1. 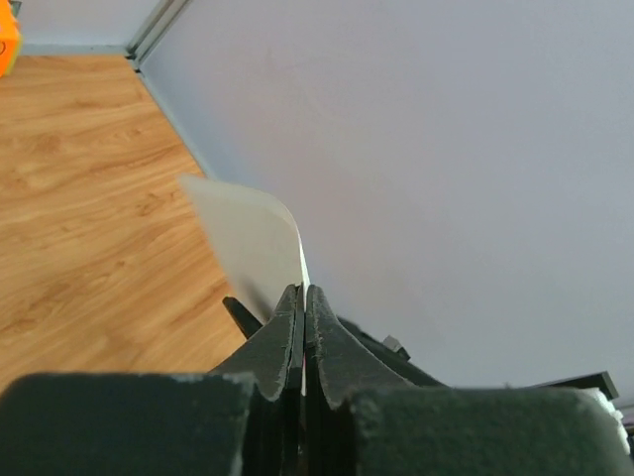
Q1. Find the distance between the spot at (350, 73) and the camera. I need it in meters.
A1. 0.708

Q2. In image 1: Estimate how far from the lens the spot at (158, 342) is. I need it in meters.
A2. 0.579

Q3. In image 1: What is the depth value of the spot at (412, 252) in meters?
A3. 0.786

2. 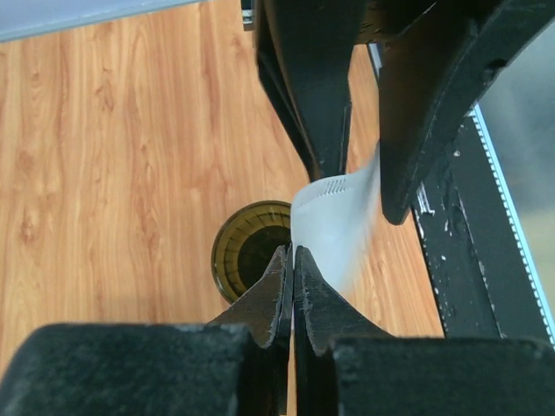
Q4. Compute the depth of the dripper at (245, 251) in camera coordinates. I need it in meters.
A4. 0.383

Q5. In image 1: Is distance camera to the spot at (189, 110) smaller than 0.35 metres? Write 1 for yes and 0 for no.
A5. 0

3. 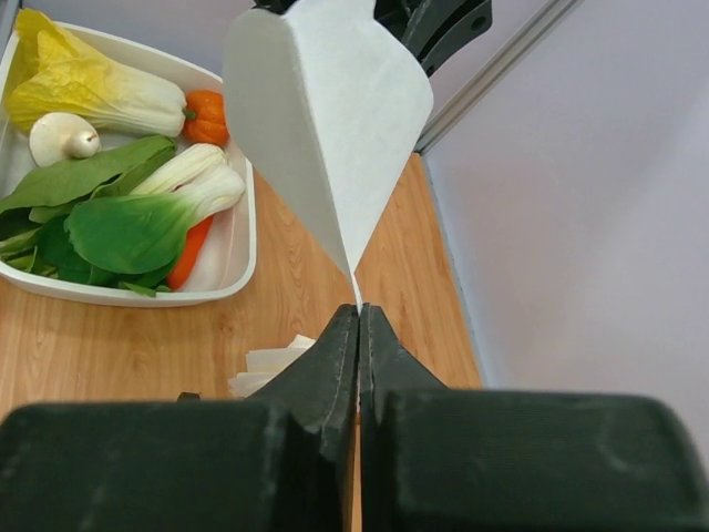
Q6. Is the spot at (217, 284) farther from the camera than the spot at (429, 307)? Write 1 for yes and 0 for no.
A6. 0

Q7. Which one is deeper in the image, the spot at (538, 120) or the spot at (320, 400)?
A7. spot at (538, 120)

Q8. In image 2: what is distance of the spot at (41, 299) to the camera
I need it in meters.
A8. 0.542

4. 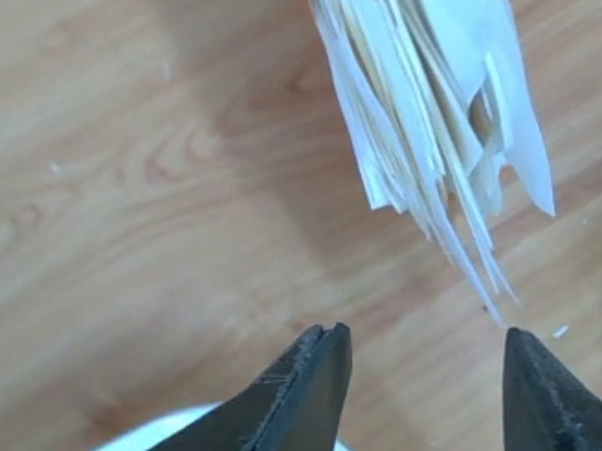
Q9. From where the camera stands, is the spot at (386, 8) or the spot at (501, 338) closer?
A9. spot at (386, 8)

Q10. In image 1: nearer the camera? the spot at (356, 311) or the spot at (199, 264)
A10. spot at (199, 264)

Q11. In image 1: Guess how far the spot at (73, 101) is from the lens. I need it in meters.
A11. 0.650

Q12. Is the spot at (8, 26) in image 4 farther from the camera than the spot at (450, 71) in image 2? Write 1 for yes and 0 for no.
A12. 1

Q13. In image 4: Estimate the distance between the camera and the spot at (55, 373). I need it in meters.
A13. 0.367

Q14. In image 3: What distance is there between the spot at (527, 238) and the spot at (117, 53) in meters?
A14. 0.658

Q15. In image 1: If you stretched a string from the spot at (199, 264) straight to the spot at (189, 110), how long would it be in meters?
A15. 0.337

